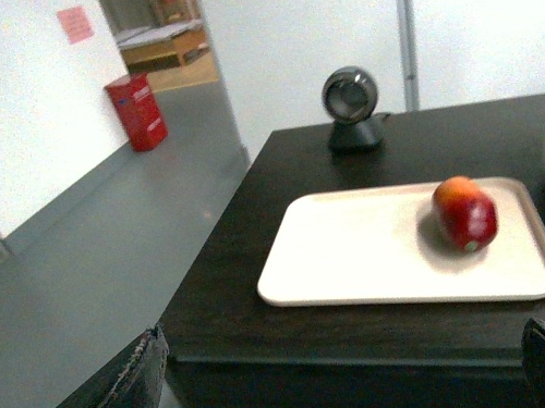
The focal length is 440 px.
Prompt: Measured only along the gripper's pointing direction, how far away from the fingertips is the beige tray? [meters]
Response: 0.373 m.

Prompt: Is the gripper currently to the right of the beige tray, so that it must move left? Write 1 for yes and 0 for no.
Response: 0

